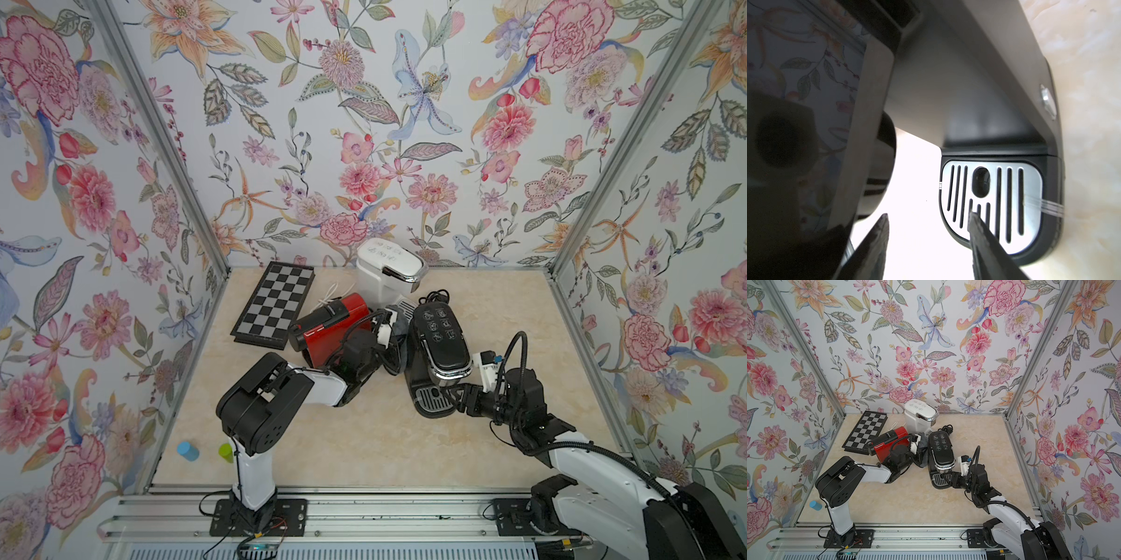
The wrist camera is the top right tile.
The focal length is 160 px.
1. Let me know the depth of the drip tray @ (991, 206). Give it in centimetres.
Approximately 15 cm.
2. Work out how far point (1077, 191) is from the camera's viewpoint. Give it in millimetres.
Approximately 128 mm.
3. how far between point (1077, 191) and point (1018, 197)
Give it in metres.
Approximately 0.04 m.
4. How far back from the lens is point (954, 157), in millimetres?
Approximately 198 mm.
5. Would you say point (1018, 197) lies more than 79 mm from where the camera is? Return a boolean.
True
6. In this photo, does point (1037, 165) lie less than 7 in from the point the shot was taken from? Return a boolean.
True
